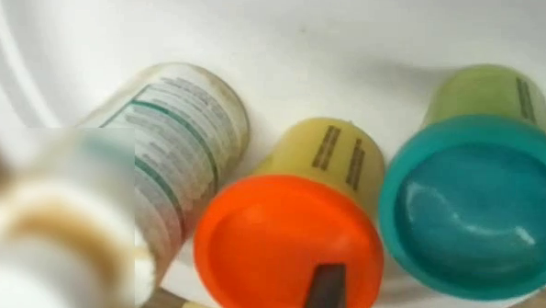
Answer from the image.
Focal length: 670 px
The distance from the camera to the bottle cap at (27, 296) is 14 cm.
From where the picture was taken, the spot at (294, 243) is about 18 cm away.
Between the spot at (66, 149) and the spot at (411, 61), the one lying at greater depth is the spot at (411, 61).
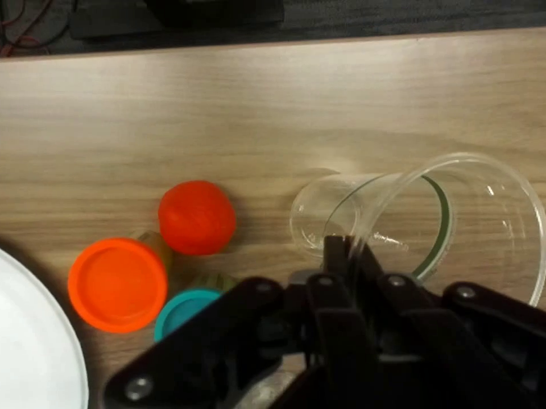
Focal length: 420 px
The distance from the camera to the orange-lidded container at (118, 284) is 22 cm.
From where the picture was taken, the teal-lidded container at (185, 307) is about 23 cm away.
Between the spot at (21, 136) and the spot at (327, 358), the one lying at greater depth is the spot at (21, 136).
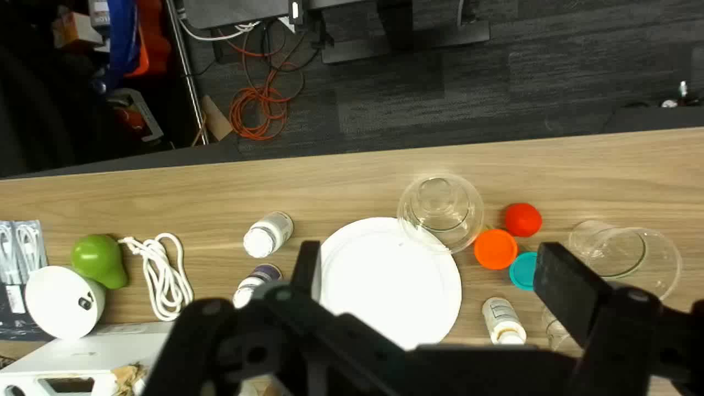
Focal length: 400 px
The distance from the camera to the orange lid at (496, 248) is 51 cm.
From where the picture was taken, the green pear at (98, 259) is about 60 cm away.
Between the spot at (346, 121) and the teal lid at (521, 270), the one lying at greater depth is the spot at (346, 121).
